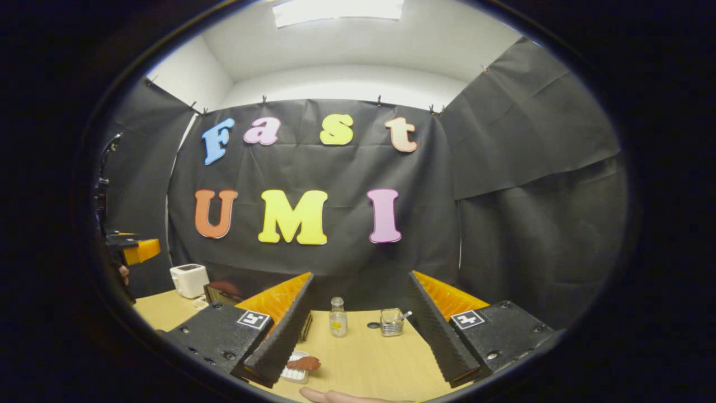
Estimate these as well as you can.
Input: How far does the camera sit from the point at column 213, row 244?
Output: 72.5 centimetres
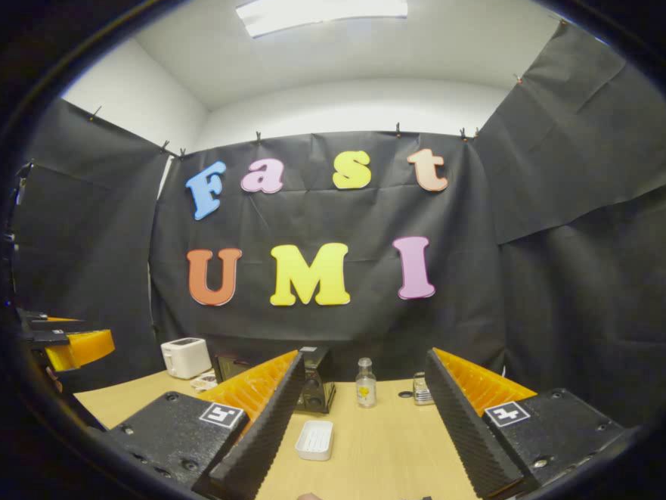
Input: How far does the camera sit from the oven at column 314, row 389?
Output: 57.3 centimetres
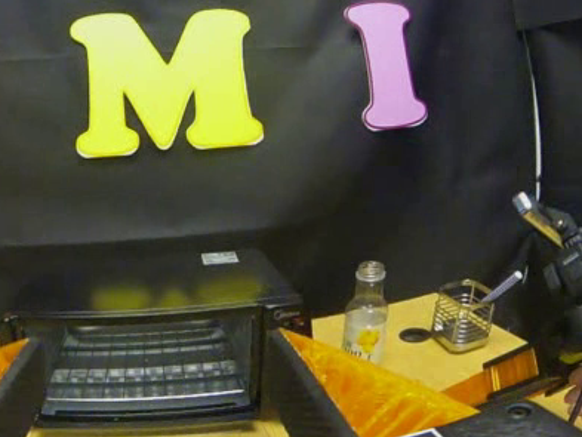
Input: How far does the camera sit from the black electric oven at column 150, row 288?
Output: 49.9 centimetres
